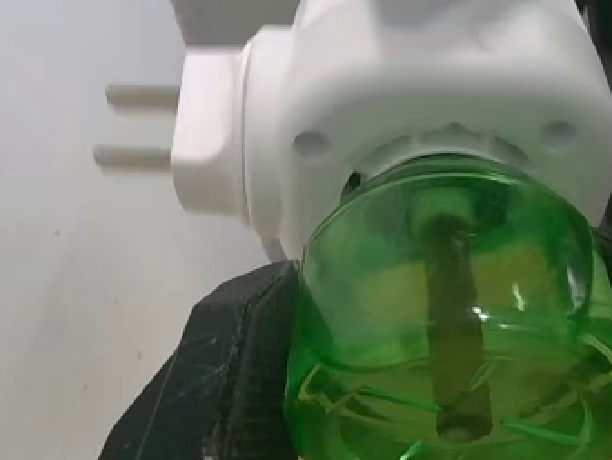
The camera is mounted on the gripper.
The 3D distance between the surface at <376, 160> and the surface at <572, 233> comes to 1.3 inches.
As the crow flies, the surface at <567, 437> to the surface at <315, 71> is 2.4 inches.
Relative to the camera, the surface at <436, 446> sits at a depth of 3.5 inches.
Looking at the surface at <525, 380> and the surface at <315, 71>, the camera sits closer to the surface at <525, 380>.
From the viewpoint of this photo, the surface at <376, 160> is 4.2 inches away.
As the crow flies, the surface at <436, 446> to the surface at <315, 328> is 0.9 inches.
